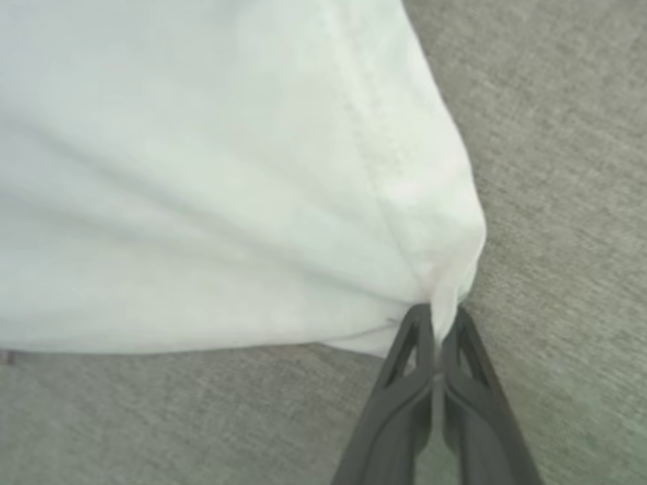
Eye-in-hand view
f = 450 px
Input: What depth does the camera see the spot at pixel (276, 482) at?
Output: 4.3 inches
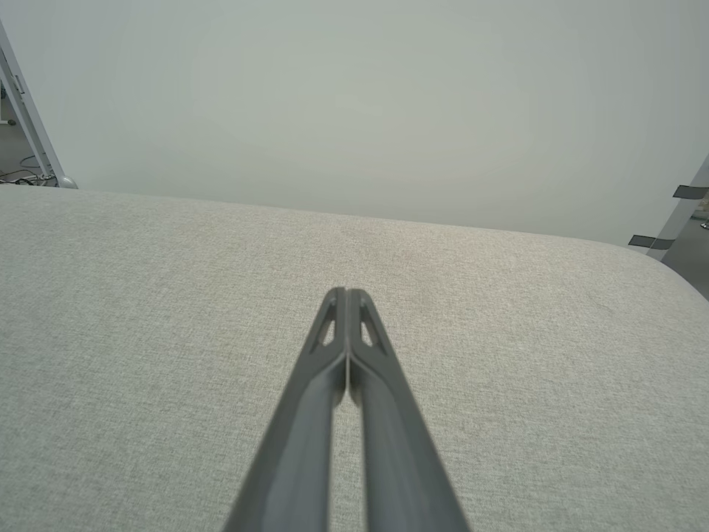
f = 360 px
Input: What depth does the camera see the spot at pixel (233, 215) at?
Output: 17.4 inches
